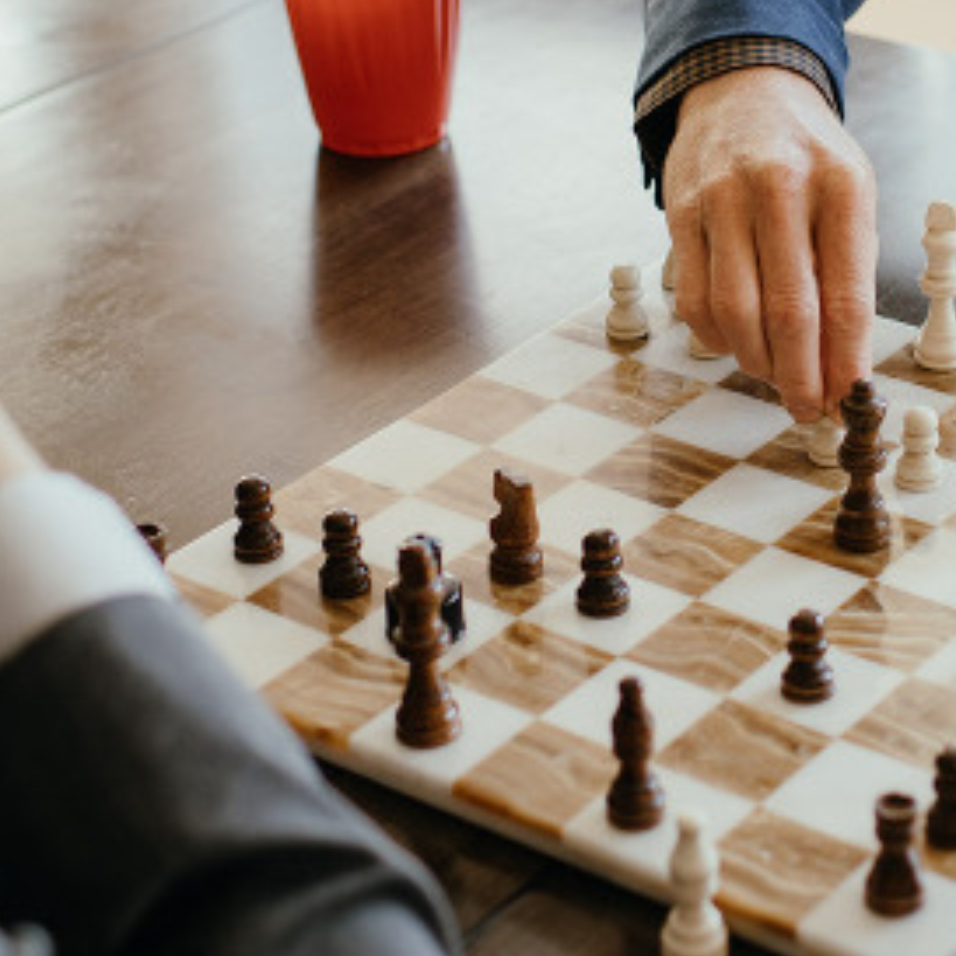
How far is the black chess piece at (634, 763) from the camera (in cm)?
103.4
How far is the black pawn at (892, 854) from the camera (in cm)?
96.7
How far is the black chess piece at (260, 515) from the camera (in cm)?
124.0
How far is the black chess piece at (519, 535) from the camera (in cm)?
122.1
